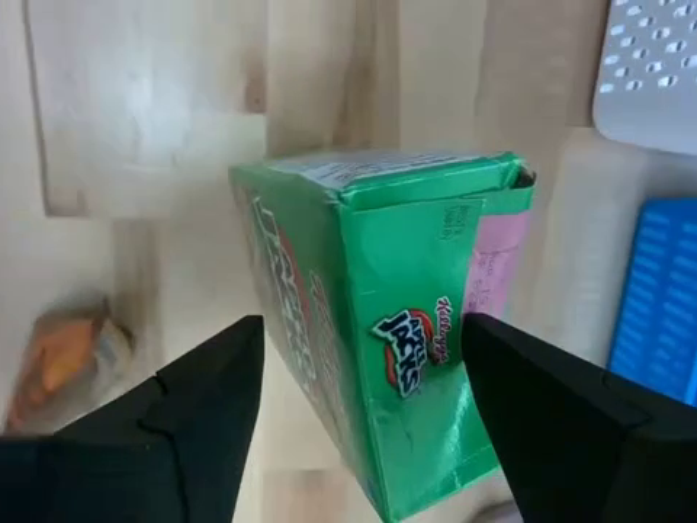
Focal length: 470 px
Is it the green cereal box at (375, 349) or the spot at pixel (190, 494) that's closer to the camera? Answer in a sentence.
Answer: The spot at pixel (190, 494) is nearer the lens.
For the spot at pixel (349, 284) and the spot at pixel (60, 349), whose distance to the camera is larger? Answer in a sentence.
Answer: The spot at pixel (60, 349) is further.
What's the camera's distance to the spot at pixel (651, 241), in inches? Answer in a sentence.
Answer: I'd estimate 8.8 inches.
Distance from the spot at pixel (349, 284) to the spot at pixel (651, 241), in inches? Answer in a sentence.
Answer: I get 7.7 inches.
